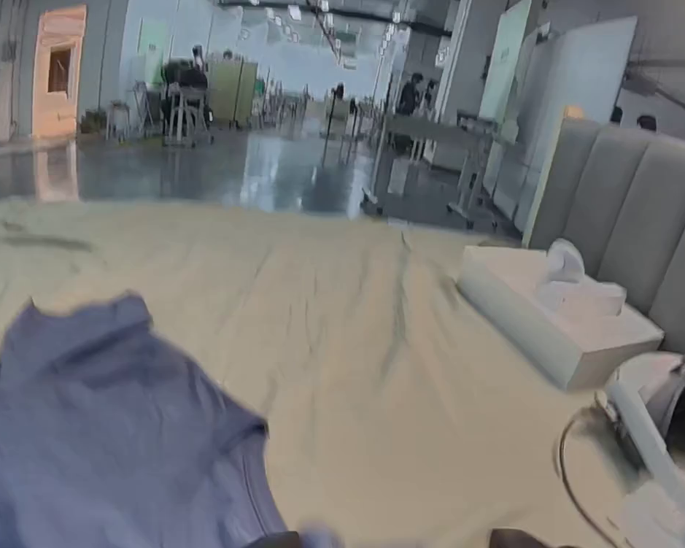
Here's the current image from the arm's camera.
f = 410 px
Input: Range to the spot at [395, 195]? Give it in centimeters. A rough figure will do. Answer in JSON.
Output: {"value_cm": 383}
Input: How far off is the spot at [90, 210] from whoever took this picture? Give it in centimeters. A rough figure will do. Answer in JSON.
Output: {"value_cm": 85}
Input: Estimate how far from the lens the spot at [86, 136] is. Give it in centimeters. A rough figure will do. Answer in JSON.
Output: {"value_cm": 589}
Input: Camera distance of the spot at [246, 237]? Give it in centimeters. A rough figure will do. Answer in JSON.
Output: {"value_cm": 76}
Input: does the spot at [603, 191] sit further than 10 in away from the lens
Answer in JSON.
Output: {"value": true}
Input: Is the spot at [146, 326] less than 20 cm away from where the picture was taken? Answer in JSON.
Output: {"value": false}
